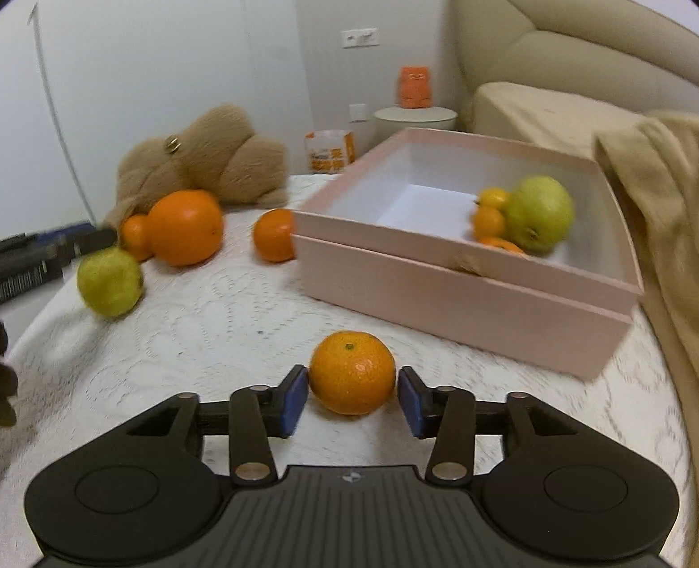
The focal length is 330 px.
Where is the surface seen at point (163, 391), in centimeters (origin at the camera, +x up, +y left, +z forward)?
(-6.8, 11.9, 18.2)

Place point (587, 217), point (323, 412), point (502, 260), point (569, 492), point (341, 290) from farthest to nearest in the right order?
point (587, 217), point (341, 290), point (323, 412), point (502, 260), point (569, 492)

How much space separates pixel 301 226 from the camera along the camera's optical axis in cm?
19.7

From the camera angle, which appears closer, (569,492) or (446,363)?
(569,492)

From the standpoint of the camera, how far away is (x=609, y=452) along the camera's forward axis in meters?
0.049

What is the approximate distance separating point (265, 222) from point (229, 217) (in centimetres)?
11.4

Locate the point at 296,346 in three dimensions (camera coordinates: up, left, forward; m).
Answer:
(-0.039, 0.033, 0.202)

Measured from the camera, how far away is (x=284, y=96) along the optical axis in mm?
1255

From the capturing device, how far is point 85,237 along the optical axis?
0.534 ft

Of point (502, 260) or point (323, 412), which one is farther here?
point (323, 412)

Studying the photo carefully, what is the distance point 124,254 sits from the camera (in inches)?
9.37

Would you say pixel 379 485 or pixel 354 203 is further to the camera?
pixel 354 203

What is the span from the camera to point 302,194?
366 millimetres

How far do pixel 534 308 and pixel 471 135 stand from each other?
21.2 centimetres

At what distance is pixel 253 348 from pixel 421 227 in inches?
7.00

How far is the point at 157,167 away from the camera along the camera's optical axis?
298 millimetres

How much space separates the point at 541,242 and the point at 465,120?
4.144 feet

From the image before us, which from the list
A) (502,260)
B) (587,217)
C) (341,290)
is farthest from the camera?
(587,217)

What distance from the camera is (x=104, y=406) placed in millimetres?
172

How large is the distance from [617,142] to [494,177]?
0.136 metres

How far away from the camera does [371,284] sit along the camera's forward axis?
0.194m

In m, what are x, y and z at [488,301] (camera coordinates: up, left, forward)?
(-0.008, -0.070, 0.158)

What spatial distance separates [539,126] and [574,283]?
0.592m
